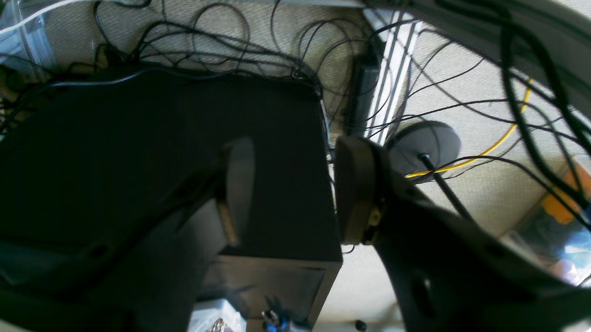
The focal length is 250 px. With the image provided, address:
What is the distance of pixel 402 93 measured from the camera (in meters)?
0.672

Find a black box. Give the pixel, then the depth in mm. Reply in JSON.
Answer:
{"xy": [139, 152], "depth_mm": 354}

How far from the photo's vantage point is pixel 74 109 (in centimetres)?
41.0

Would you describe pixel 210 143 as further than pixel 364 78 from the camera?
No

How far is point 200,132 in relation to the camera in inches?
16.11

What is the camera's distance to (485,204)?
0.976m

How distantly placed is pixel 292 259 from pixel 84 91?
1.631 ft

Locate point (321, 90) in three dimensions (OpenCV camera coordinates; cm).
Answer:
(5.3, -20.3, 65.3)

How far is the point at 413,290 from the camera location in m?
0.075

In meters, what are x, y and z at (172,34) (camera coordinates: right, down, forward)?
(-0.298, -0.312, 0.580)

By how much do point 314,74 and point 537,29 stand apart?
479mm

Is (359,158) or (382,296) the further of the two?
(382,296)

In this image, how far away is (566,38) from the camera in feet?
0.584

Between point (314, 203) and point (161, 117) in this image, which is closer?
point (314, 203)

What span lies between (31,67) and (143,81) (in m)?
0.314

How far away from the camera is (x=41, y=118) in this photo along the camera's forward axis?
0.382 meters

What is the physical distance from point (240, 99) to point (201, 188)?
18.27 inches

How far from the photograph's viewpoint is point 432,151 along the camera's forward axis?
2.529 feet
